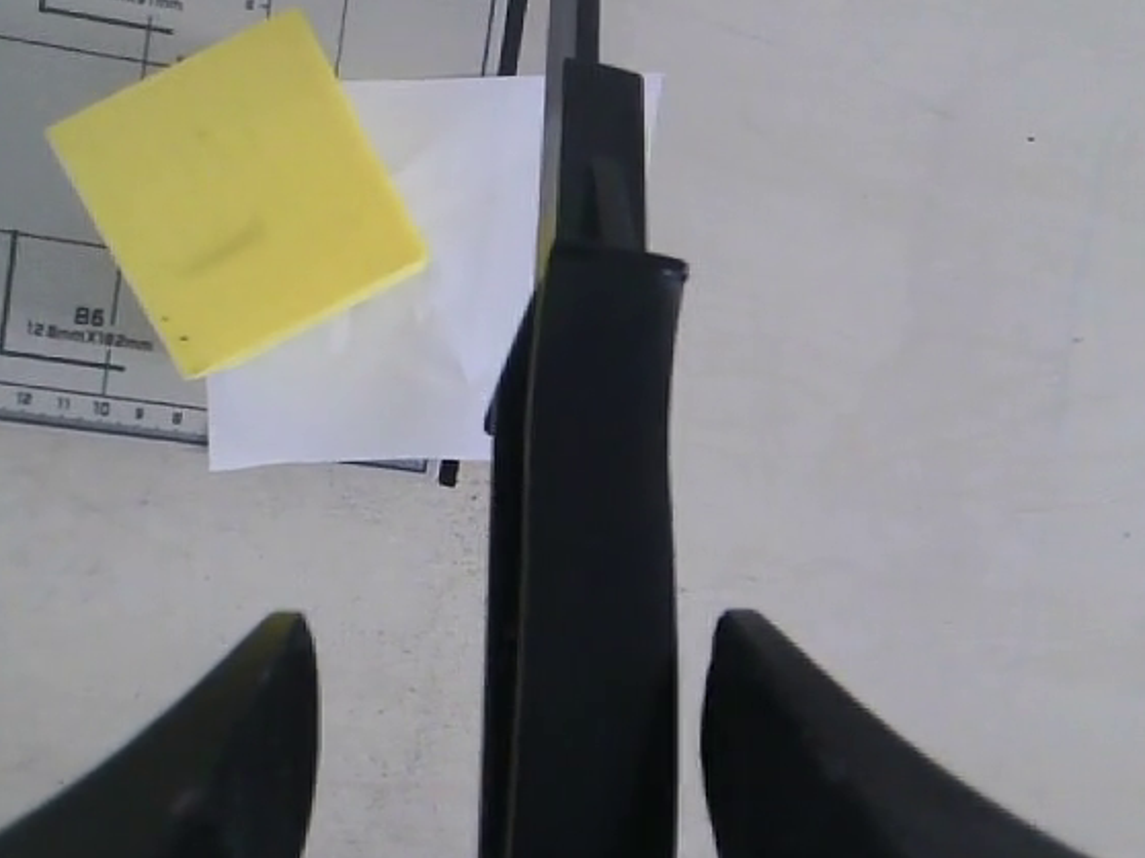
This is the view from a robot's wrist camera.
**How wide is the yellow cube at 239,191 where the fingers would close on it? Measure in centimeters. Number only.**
6.0

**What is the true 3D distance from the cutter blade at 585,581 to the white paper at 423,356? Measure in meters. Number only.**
0.182

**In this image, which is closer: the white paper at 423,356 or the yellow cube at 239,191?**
yellow cube

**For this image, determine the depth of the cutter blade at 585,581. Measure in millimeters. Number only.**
108

